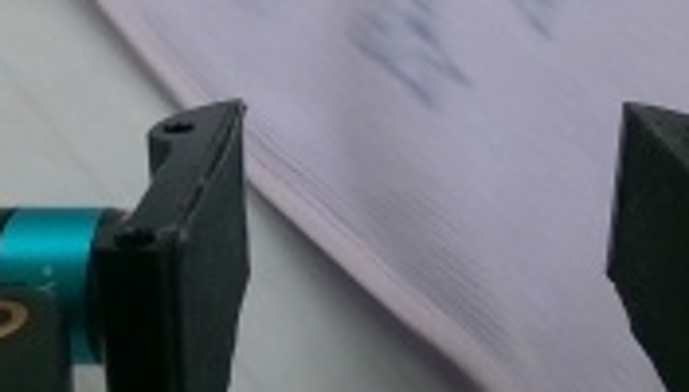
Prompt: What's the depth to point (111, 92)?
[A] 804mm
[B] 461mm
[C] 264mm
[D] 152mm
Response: D

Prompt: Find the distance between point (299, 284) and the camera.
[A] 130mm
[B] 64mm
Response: A

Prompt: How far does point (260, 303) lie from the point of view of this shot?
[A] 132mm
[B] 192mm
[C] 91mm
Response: A

